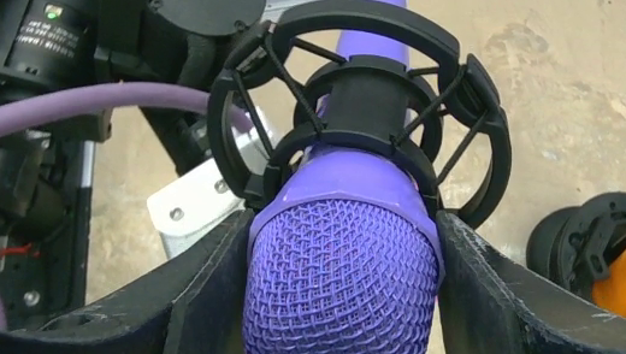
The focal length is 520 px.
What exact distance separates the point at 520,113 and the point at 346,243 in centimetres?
51.3

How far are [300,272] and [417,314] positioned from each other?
26 millimetres

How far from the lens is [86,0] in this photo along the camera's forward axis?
27.4 cm

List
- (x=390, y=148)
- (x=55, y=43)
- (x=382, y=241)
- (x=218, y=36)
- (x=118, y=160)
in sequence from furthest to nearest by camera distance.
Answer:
(x=118, y=160) → (x=55, y=43) → (x=218, y=36) → (x=390, y=148) → (x=382, y=241)

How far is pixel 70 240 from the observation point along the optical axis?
1.837ft

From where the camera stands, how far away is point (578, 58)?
0.581 meters

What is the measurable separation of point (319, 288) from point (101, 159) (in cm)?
56.0

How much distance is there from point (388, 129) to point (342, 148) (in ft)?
0.046

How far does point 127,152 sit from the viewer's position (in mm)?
607

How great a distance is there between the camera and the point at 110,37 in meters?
0.244

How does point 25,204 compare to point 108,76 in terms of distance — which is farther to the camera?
point 25,204

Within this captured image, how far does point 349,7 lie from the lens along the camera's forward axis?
0.485ft

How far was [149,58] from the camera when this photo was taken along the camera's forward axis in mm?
252

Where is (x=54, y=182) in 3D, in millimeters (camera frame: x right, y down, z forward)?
(-273, 5, 576)

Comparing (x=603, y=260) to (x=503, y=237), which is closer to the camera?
(x=603, y=260)

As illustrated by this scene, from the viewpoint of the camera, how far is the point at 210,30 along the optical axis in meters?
0.224

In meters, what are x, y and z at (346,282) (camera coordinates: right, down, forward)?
(0.007, 0.020, 0.103)

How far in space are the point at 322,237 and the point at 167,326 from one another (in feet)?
0.135

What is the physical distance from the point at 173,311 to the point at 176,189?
13.7 cm

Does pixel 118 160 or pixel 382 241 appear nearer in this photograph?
pixel 382 241

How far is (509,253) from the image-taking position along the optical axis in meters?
0.503

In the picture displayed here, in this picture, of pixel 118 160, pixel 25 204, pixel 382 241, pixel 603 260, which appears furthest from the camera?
pixel 118 160

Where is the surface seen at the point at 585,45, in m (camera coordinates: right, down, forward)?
(0.322, -0.155, 0.587)
